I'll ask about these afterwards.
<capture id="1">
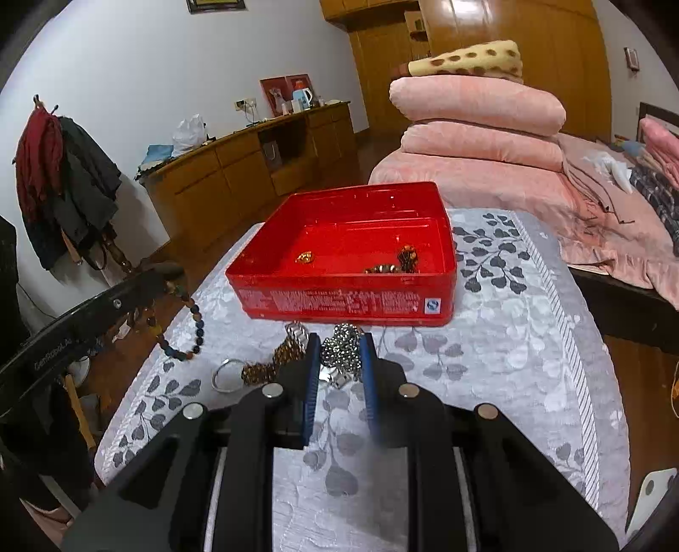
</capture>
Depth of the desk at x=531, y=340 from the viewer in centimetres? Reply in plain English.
20.1 cm.
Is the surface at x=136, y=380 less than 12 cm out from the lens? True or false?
False.
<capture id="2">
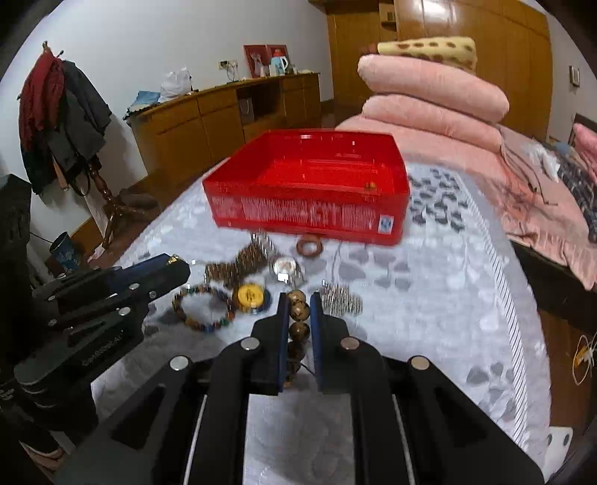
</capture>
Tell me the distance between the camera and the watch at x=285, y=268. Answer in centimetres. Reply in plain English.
Depth: 23.0 cm.
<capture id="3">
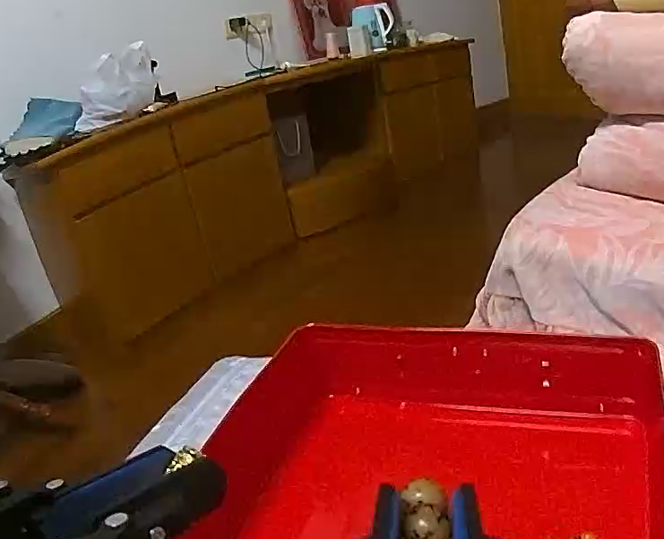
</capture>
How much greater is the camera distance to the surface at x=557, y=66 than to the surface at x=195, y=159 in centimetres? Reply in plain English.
Roughly 179.3 cm.
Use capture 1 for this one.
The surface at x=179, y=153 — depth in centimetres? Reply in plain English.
Maybe 130.8 cm.
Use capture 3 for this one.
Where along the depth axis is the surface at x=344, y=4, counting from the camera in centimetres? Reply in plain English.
It's 259.0 cm away.
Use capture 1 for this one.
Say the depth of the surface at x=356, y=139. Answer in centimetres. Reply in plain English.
I'd estimate 323.0 cm.
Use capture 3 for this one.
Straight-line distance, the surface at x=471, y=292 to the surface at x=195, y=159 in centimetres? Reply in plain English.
The distance is about 93.0 cm.
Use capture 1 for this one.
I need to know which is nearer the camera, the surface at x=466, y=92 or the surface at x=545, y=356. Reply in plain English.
the surface at x=545, y=356
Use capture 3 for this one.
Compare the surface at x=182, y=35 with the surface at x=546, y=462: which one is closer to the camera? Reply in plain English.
The surface at x=546, y=462 is nearer.
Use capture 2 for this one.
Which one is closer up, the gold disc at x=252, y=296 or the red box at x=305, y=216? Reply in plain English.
The gold disc, I think.
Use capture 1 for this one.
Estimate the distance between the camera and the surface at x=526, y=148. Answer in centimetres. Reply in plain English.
Close to 62.7 cm.
